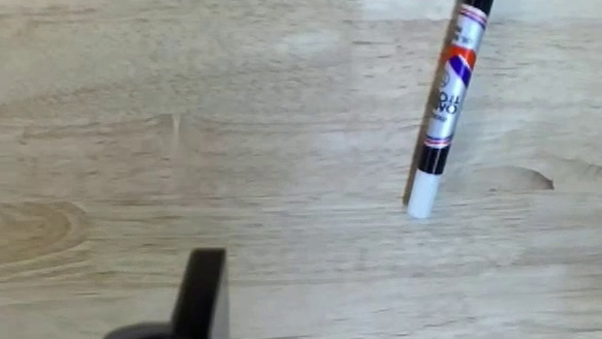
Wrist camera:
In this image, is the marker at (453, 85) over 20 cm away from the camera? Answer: yes
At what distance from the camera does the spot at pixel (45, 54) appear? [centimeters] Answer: 40.5 cm
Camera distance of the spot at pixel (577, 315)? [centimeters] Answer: 49.5 cm
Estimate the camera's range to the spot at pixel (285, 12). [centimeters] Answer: 41.0 cm
